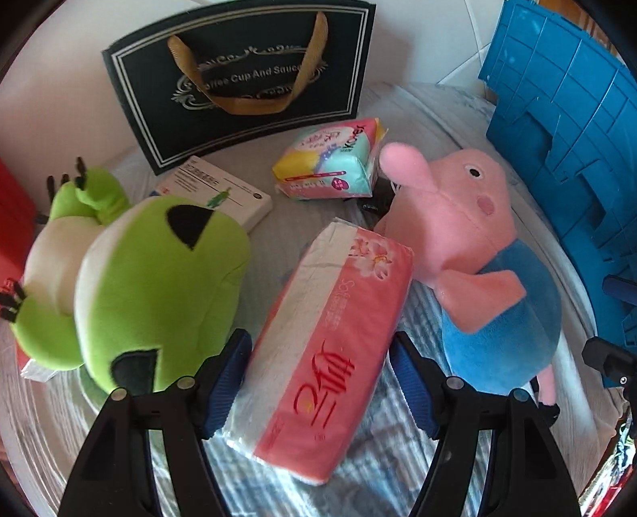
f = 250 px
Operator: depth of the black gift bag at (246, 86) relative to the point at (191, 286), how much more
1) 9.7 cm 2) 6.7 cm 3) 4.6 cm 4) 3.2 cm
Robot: 1)
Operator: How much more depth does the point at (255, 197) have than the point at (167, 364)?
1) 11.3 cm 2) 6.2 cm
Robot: 1)
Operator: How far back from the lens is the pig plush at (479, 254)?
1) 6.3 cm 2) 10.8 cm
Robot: 2)
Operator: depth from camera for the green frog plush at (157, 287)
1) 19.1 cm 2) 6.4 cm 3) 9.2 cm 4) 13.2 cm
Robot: 3)
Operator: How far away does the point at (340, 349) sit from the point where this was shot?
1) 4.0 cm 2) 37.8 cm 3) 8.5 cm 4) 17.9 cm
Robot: 3)
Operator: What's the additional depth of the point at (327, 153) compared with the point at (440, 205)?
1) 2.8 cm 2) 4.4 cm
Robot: 2)
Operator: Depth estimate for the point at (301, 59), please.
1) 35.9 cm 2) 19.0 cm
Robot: 2)
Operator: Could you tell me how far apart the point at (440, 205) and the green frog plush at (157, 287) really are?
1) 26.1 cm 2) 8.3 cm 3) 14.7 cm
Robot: 3)
